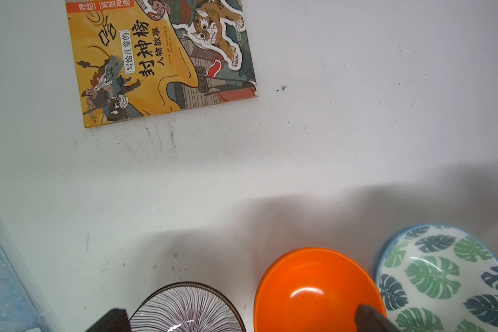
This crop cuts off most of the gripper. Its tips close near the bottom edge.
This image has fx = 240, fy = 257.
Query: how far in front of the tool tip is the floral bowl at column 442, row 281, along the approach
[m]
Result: about 0.117 metres
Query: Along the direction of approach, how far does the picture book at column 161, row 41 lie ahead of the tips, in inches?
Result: about 11.9 inches
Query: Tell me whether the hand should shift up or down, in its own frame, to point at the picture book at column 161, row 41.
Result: up
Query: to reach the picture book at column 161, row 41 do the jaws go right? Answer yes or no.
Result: no
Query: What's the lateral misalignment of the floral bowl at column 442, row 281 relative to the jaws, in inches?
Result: 8.3 inches to the right
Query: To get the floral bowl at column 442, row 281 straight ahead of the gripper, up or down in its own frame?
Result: down
